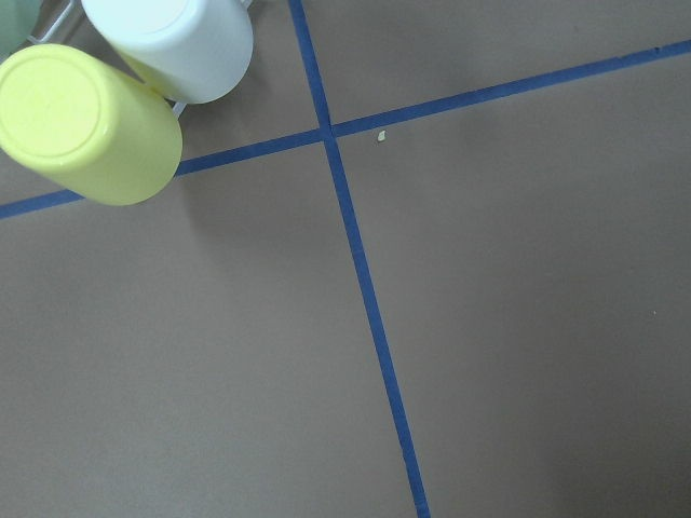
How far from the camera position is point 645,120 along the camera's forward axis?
385 mm

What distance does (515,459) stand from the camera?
15.47 inches

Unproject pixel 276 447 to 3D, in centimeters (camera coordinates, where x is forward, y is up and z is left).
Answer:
(38.3, -14.2, 5.3)

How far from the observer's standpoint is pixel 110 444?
377 millimetres

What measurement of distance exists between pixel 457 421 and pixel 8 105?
34.7 centimetres

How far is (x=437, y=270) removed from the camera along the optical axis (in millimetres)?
383

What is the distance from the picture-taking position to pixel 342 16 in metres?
0.371

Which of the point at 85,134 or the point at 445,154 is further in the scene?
the point at 445,154

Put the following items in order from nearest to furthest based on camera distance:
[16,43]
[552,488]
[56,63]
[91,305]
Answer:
[56,63], [16,43], [91,305], [552,488]

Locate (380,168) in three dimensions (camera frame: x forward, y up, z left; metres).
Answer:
(0.378, 0.070, -0.026)

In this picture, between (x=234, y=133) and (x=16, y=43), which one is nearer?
(x=16, y=43)

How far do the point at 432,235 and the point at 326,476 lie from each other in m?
0.202

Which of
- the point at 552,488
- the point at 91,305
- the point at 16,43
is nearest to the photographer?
the point at 16,43

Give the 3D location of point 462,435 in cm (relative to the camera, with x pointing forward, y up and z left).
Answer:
(39.0, -13.5, -9.1)

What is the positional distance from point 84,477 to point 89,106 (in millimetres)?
295

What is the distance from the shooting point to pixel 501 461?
0.392m

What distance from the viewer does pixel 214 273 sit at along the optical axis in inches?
14.77

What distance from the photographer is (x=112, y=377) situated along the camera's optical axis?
375 mm

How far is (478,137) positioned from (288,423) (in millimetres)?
261

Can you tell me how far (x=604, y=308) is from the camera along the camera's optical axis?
1.281ft

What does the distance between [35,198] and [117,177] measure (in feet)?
0.539

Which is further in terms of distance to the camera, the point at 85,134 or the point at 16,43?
the point at 16,43

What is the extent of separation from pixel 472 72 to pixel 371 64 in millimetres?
76
